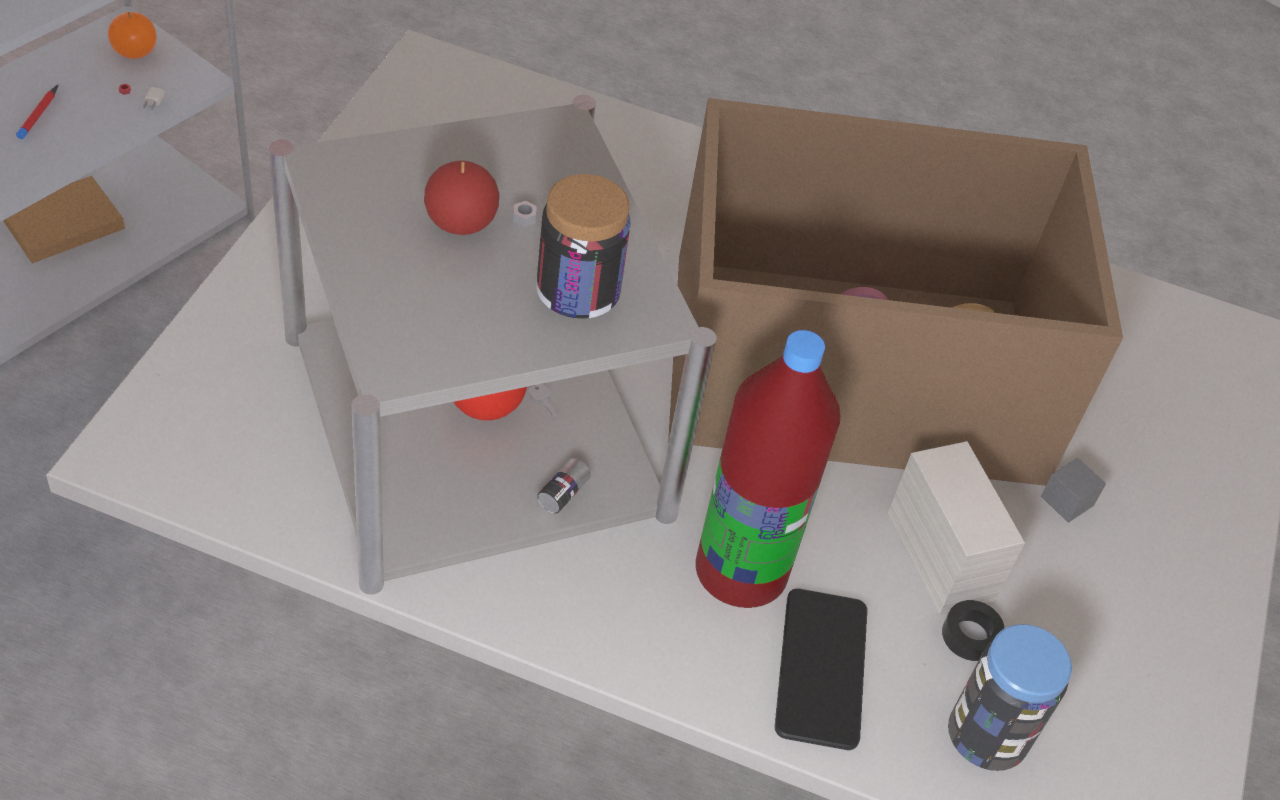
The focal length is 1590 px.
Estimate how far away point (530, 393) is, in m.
1.558
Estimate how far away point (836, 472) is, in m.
1.564
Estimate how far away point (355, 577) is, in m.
1.425
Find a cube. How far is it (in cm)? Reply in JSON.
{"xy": [1073, 489], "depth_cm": 153.4}
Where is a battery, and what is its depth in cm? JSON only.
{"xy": [564, 485], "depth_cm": 146.3}
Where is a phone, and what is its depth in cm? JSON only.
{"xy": [822, 670], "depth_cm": 140.8}
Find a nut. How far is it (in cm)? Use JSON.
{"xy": [522, 217], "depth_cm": 136.9}
